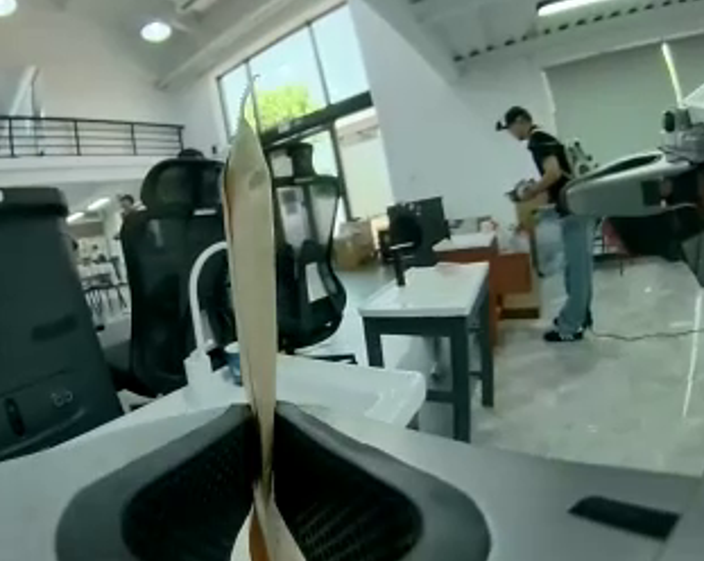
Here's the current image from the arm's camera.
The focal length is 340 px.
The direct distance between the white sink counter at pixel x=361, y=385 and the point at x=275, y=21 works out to 6.4 m.
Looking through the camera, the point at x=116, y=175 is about 5.2 m away.
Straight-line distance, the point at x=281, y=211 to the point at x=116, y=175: 5.9 m.
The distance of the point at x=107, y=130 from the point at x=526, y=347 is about 7.1 m.
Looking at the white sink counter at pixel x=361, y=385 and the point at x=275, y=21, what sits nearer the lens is the white sink counter at pixel x=361, y=385.
